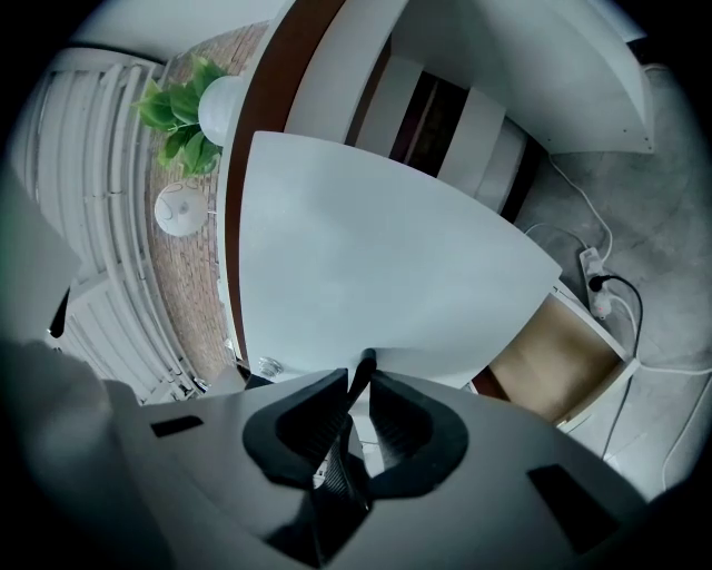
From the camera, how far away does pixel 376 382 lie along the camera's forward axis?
0.305 feet

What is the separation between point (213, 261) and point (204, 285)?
28.0 cm

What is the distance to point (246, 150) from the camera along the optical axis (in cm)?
11.7

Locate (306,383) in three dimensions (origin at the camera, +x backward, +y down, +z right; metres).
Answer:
(-0.083, 0.052, -0.029)

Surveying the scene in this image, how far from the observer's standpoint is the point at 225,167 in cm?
10.8

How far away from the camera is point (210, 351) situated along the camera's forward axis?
1.408 meters

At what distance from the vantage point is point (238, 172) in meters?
0.123

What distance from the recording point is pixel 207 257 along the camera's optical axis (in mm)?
878

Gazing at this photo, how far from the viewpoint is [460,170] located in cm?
42.8

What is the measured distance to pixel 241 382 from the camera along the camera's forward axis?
115.8cm

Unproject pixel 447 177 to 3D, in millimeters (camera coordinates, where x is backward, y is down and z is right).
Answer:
(-444, -354, 280)

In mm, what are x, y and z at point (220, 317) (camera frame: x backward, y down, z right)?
(-1119, 236, -1118)

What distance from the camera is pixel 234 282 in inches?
7.25
